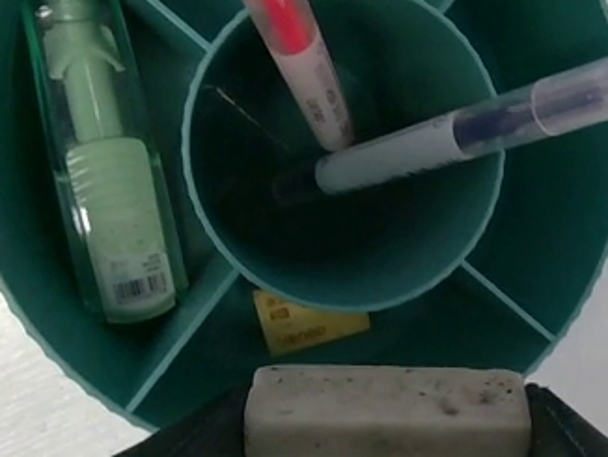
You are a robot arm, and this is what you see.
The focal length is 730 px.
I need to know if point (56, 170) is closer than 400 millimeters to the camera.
Yep

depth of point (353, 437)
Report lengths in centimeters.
Roughly 13.0 centimeters

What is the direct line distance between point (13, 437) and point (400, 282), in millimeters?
Roughly 164 millimeters

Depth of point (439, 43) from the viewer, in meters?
Roughly 0.148 meters

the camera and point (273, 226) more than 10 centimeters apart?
Yep

